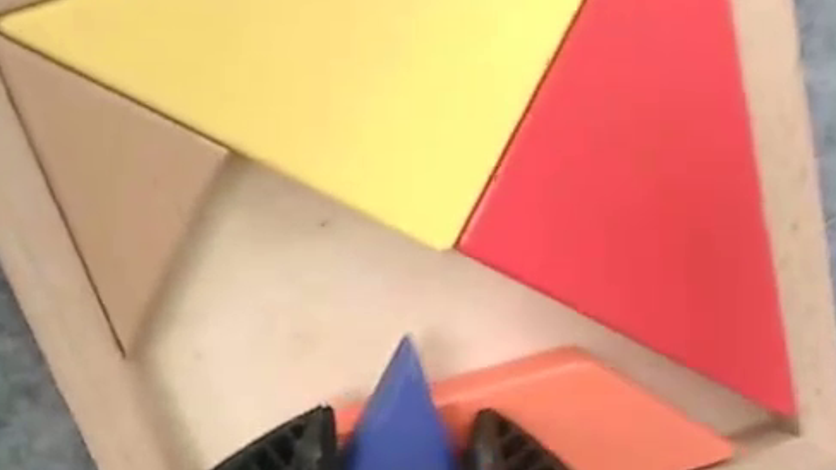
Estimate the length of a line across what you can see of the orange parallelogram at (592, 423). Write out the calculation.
Actual span ≈ 4.7 cm
Edges: (455, 375), (709, 464)
Apparent span = sqrt((709 - 455)^2 + (464 - 375)^2) = 269 px
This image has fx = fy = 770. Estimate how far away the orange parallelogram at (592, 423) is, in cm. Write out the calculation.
Depth = focal length * actual span / apparent span = 770 * 4.7 / 269 = 13.5 cm
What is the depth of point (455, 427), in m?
0.125
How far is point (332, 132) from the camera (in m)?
0.110
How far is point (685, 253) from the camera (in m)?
0.123
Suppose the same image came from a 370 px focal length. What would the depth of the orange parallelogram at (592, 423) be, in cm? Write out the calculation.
Depth = focal length * actual span / apparent span = 370 * 4.7 / 269 = 6.5 cm
